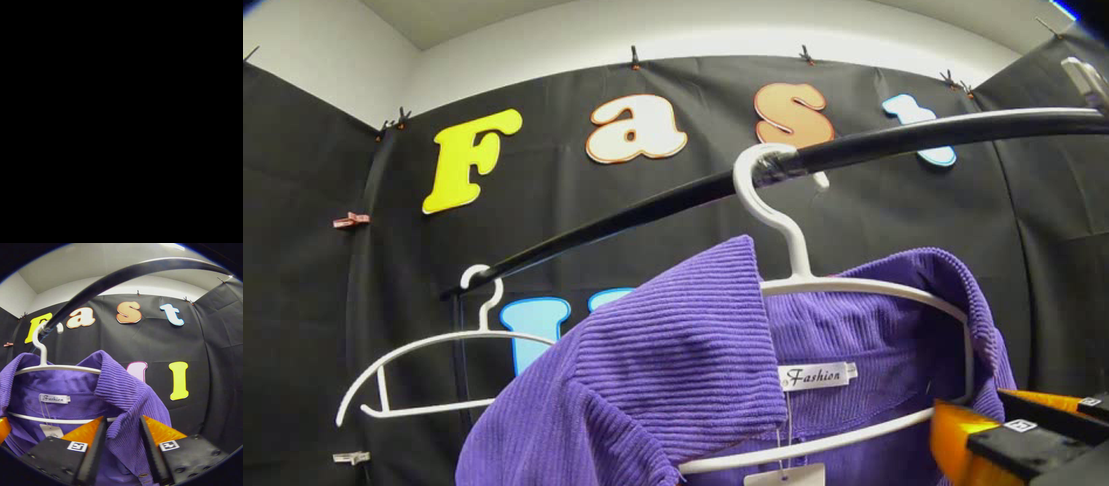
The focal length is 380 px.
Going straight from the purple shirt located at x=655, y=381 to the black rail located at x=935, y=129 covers 21 centimeters.
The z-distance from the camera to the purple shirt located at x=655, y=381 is 14 centimeters.
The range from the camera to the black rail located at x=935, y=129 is 16 centimeters.
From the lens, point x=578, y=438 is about 13 centimeters away.
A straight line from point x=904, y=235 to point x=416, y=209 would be 119 centimeters long.
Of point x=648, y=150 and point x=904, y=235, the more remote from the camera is point x=648, y=150.
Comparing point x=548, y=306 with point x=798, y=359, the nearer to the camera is point x=798, y=359.
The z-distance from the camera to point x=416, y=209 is 83 centimeters.
